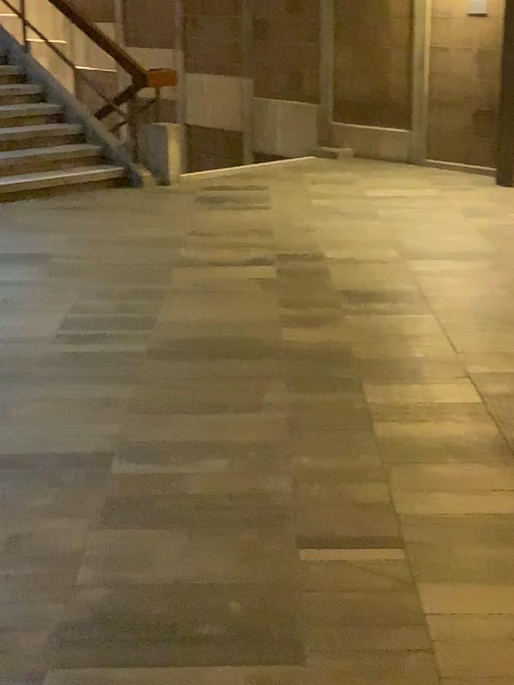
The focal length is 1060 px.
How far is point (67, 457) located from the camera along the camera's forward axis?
3640mm

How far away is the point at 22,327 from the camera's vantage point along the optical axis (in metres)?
4.95

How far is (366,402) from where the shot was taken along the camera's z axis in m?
4.07

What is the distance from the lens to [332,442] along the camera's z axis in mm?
3741

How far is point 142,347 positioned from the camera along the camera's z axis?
466cm

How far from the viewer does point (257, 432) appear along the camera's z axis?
3823 mm

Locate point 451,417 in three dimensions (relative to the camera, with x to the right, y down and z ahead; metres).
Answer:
(0.72, 0.27, 3.94)

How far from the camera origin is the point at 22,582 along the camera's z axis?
114 inches

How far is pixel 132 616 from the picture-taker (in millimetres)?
2742

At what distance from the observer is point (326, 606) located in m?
2.78

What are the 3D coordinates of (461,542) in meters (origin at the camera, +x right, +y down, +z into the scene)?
(0.58, 0.56, 3.08)
